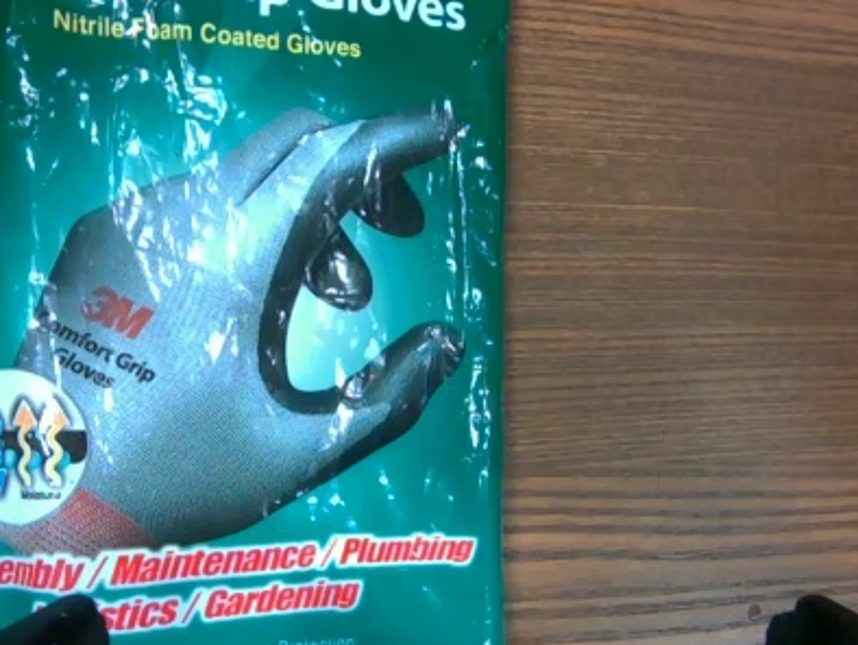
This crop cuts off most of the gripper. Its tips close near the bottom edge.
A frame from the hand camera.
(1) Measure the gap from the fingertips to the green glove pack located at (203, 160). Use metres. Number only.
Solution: 0.113
